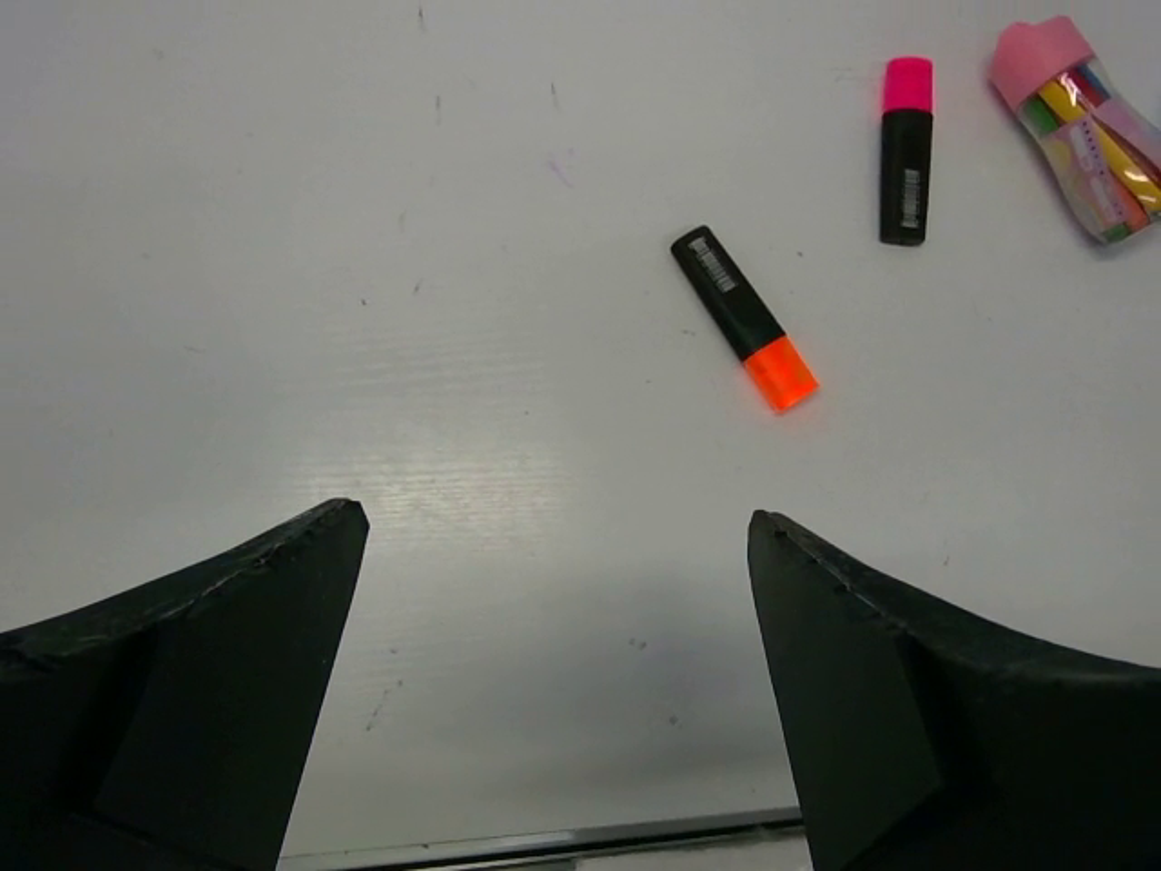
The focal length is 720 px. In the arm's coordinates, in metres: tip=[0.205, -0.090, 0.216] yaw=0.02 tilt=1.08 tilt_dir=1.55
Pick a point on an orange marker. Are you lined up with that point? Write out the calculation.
Orange marker: pixel (748, 325)
Spot straight below the gripper: (534, 555)
Gap right in the image ≈ 0.104 m
Gap up in the image ≈ 0.115 m
Image right, in the arm's axes = (cos(yaw), sin(yaw)) = (cos(0.02), sin(0.02)) = (1.000, 0.020)
Image up, in the arm's axes = (-sin(yaw), cos(yaw)) = (-0.020, 1.000)
Move = gap right * image right + gap up * image up = 0.104 * (1.000, 0.020) + 0.115 * (-0.020, 1.000) = (0.102, 0.117) m
Target = tip + move = (0.205, -0.090) + (0.102, 0.117) = (0.307, 0.027) m
Length of the move = sqrt(0.102^2 + 0.117^2) = 0.155 m
Lined up (within 0.02 m)? 0.155 >= 0.02, so no
